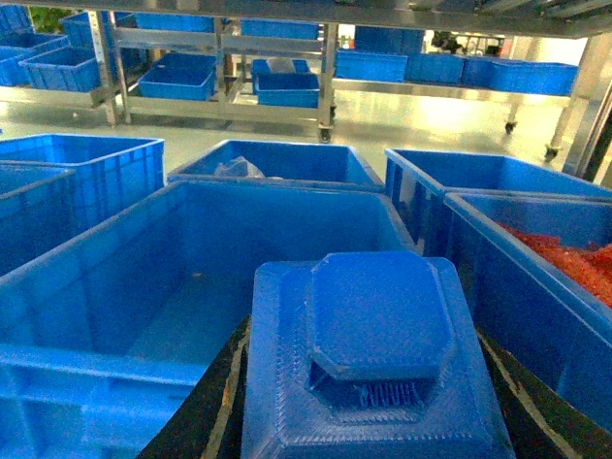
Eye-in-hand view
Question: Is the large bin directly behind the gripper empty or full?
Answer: It looks empty

Question: depth check: the empty blue bin at pixel (191, 289) beyond the point at (75, 323)?
Answer: Yes.

Question: If I drew a straight line from the point at (499, 164) to the empty blue bin at pixel (191, 289), how long would it be (cm)?
Answer: 88.1 cm.

Question: So how far away from us is the point at (383, 398) in this picture (cm)?
Answer: 6.1 cm.

Question: How far into the scene is the point at (499, 164), counting from the camera (cm)?
Answer: 105.4 cm.

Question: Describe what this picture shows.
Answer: A blue object at the front of the view, apparently held by a dark gripper, is in front of several open blue bins, one with reddish-orange items in it, with more blue containers on a rack in the background.

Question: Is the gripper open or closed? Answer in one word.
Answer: Closed

